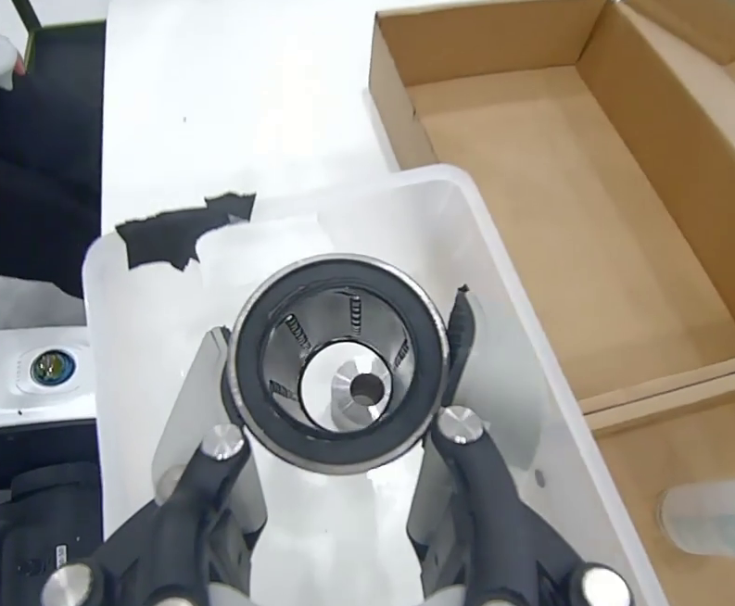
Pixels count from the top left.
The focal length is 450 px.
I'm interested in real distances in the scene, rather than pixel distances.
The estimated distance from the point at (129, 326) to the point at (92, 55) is 1.194 m.
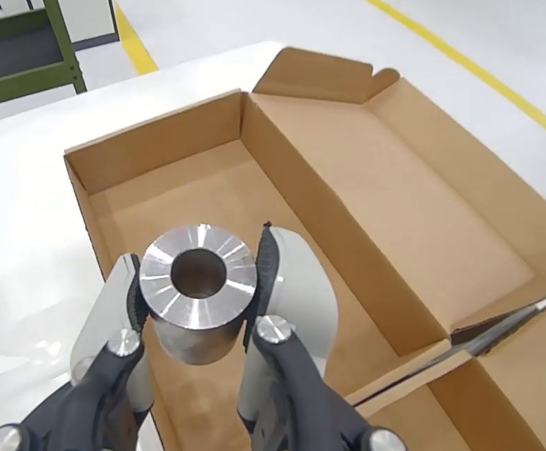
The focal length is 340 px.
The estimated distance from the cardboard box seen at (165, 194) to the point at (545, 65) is 2.147 m.
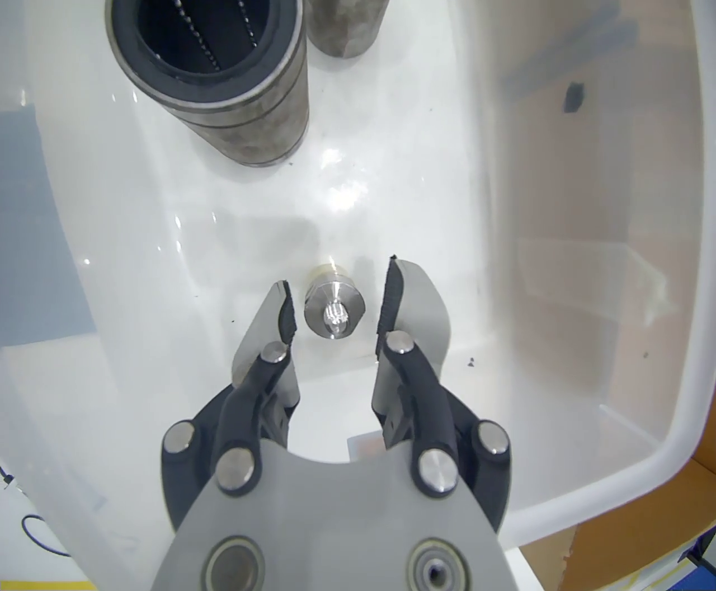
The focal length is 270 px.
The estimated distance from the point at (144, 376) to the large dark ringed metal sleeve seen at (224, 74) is 0.161 m.
